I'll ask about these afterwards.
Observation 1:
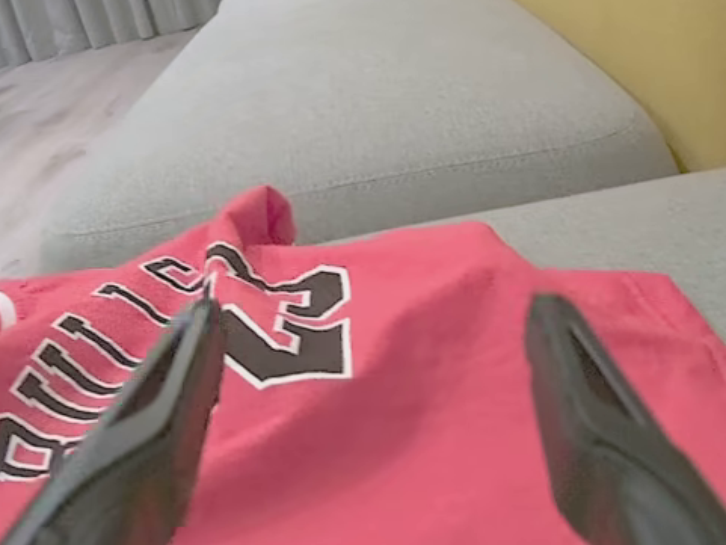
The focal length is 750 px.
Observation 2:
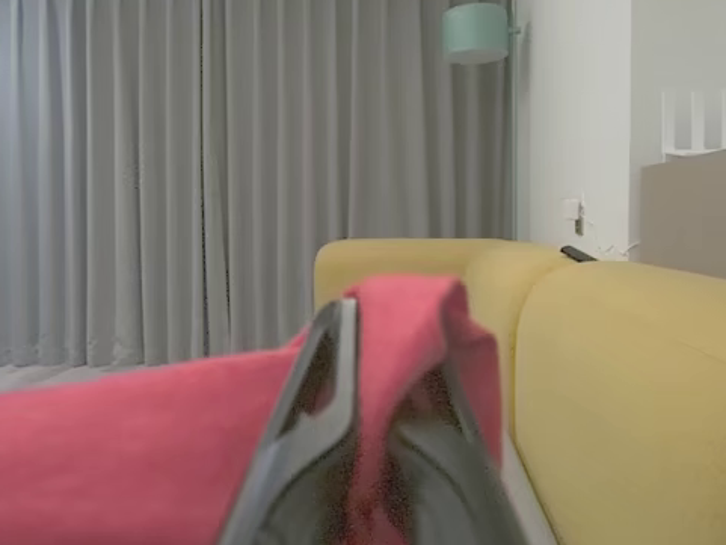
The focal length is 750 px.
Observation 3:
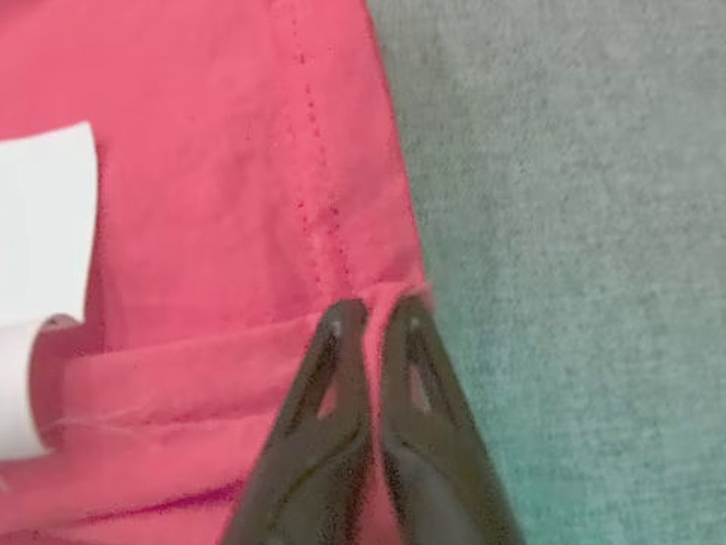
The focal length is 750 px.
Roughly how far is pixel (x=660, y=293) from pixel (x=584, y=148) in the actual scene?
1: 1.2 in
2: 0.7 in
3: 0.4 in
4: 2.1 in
1
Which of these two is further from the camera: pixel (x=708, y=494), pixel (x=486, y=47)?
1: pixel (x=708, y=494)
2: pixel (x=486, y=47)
2
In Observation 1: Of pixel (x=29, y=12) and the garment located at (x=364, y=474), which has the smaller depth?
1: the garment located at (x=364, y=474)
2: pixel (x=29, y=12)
1
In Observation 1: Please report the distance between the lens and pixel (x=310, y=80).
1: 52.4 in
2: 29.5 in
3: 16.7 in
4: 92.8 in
2
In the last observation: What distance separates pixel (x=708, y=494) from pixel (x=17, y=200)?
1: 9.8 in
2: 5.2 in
2
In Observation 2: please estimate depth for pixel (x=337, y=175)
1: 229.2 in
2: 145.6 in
2
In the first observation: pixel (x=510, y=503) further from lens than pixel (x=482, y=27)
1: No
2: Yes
1
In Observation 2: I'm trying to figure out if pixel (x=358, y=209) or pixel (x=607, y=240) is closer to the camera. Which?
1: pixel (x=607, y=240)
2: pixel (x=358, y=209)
1
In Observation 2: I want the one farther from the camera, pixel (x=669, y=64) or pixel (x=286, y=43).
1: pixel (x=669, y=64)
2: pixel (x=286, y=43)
2
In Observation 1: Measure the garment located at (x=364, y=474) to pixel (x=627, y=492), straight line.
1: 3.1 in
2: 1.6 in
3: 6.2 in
3
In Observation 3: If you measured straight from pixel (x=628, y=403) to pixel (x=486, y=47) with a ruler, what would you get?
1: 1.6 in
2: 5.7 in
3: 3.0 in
3
